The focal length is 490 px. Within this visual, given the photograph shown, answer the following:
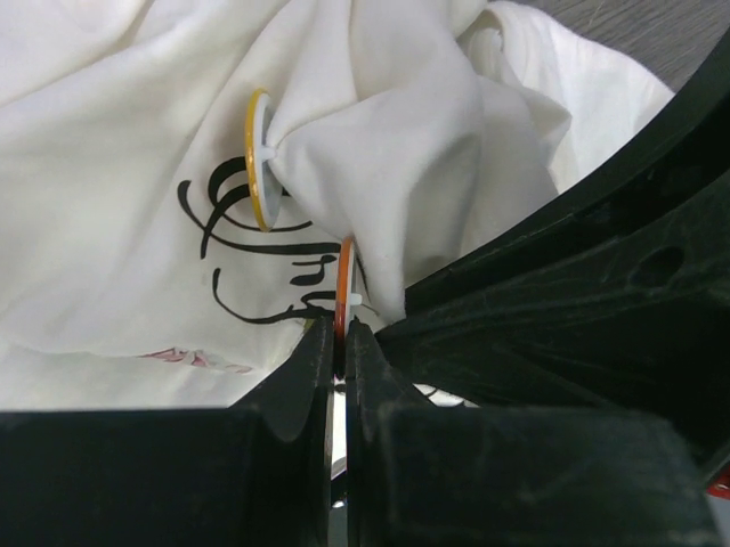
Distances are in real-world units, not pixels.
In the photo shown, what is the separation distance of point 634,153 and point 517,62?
123 millimetres

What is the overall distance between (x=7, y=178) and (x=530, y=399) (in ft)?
0.480

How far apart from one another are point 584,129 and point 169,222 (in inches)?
8.23

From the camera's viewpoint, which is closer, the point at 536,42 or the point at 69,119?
the point at 69,119

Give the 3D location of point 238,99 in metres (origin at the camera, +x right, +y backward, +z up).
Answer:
(-0.040, -0.155, 0.056)

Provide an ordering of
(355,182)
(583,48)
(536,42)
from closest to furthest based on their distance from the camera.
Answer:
(355,182) < (536,42) < (583,48)

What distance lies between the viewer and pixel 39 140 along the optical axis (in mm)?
129

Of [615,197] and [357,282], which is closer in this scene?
[615,197]

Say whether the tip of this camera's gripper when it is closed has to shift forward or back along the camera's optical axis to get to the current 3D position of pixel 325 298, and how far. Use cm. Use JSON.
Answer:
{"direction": "forward", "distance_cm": 1.9}

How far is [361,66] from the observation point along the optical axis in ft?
0.483

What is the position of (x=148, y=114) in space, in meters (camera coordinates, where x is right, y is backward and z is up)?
(-0.066, -0.146, 0.048)

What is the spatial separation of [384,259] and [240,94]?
2.84 inches

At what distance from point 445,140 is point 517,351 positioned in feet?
0.193

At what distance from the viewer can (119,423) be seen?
3.3 cm

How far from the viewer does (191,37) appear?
0.138m

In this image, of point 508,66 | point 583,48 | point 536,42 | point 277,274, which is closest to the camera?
point 277,274

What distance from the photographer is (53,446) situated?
3.2cm

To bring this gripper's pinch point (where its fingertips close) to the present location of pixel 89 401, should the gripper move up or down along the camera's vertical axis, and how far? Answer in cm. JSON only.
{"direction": "down", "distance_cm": 2.7}

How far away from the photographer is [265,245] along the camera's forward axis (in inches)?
6.52

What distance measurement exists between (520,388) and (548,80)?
16.9 cm

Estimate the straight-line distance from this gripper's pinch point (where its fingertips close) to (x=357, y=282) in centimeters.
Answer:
1.8

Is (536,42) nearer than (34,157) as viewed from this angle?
No

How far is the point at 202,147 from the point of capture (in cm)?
15.5

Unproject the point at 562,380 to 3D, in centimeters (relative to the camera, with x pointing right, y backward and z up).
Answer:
(4.6, -11.7, -2.5)

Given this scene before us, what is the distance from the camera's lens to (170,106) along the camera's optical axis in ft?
0.490

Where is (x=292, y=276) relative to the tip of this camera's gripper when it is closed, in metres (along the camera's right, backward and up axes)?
(-0.016, -0.020, 0.018)

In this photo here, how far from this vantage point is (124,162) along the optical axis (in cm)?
14.9
